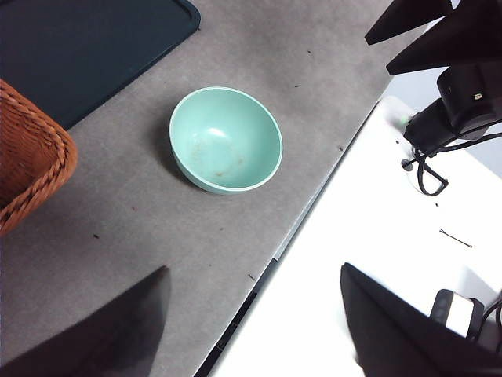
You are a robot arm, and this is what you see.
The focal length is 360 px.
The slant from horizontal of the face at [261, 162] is 59 deg.
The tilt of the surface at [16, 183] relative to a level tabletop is 13 deg.
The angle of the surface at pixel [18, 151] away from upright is 26 deg.
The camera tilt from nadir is 29 deg.
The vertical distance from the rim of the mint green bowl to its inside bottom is 0.051 m.
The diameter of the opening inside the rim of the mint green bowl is 0.114 m.
